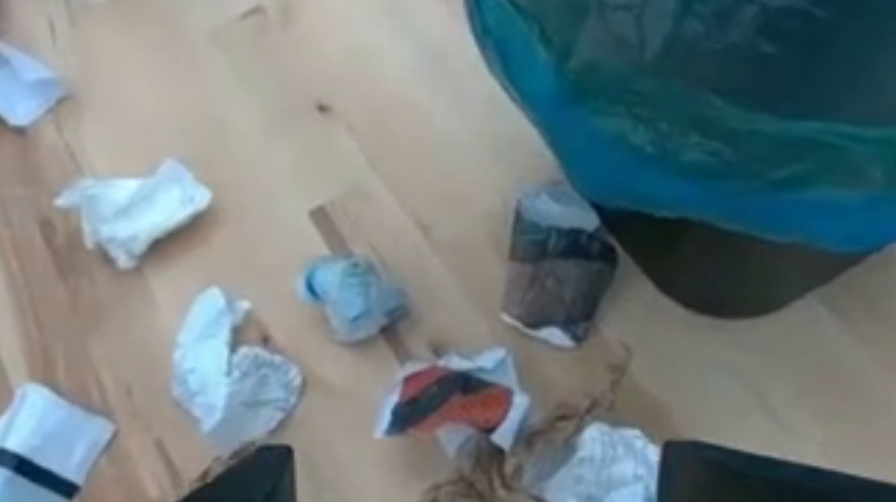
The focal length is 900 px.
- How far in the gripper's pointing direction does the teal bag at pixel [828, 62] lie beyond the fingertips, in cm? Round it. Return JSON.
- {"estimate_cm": 12}
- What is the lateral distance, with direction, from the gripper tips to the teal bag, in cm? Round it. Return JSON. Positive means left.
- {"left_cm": -9}
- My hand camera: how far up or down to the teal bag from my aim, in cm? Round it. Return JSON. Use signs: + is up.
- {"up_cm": 4}
